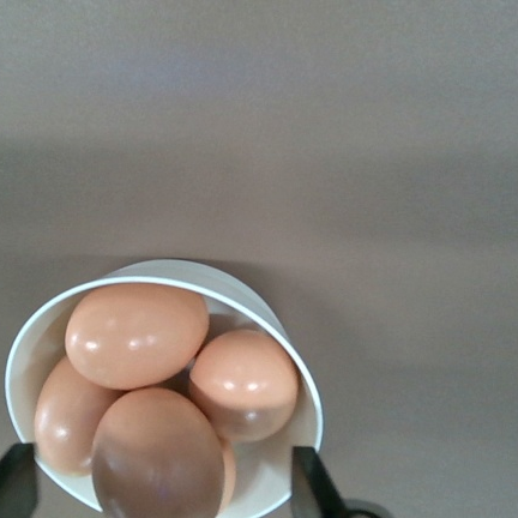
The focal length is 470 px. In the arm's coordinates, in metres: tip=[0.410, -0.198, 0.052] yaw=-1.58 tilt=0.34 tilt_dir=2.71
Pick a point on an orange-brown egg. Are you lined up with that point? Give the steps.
Orange-brown egg: at (156, 468)
Where the gripper would land: (167, 458)
Offset right in the picture ≈ 0.000 m
Offset up in the picture ≈ 0.011 m, ignoring height (the point only appears below the landing spot because of the viewpoint)
Picture right, in the arm's axes = (cos(yaw), sin(yaw)) = (cos(-1.58), sin(-1.58)) = (-0.009, -1.000)
Picture up, in the arm's axes = (-sin(yaw), cos(yaw)) = (1.000, -0.009)
Move = offset right * picture right + offset up * picture up = 0.000 * (-0.009, -1.000) + 0.011 * (1.000, -0.009) = (0.011, 0.000) m
New position = tip + move = (0.410, -0.198) + (0.011, 0.000) = (0.421, -0.198) m
Distance to move = sqrt(0.011^2 + 0.000^2) = 0.011 m
Lined up (within 0.02 m)? 0.011 < 0.02, so yes
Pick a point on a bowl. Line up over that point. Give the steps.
Bowl: at (263, 462)
Where the gripper would land: (167, 458)
Offset right in the picture ≈ 0.034 m
Offset up in the picture ≈ -0.019 m
Picture right, in the arm's axes = (cos(yaw), sin(yaw)) = (cos(-1.58), sin(-1.58)) = (-0.009, -1.000)
Picture up, in the arm's axes = (-sin(yaw), cos(yaw)) = (1.000, -0.009)
Move = offset right * picture right + offset up * picture up = 0.034 * (-0.009, -1.000) + (-0.019) * (1.000, -0.009) = (-0.019, -0.034) m
New position = tip + move = (0.410, -0.198) + (-0.019, -0.034) = (0.391, -0.232) m
Distance to move = sqrt((-0.019)^2 + (-0.034)^2) = 0.039 m
Lined up to begin with (within 0.02 m)? 0.039 >= 0.02, so no
